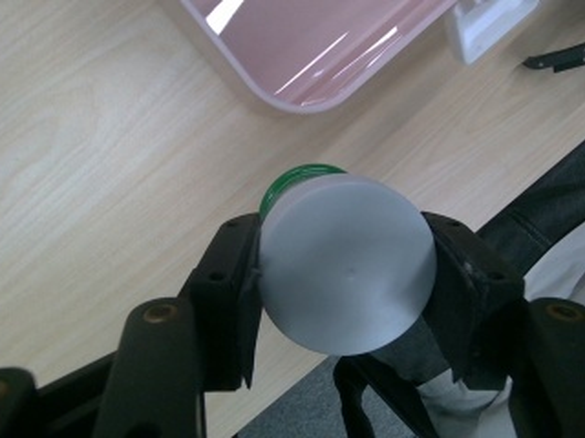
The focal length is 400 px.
From the viewpoint of this photo, the jar at <344, 274> is 8.9 centimetres away.
From the viewpoint of this photo, the point at <351, 223> is 8.8 centimetres away.
From the viewpoint of this photo, the point at <255, 382> is 31.0 centimetres away.
From the viewpoint of this photo, the point at <105, 309> is 27.7 centimetres away.
From the viewpoint of this photo, the point at <554, 143> is 30.9 centimetres away.
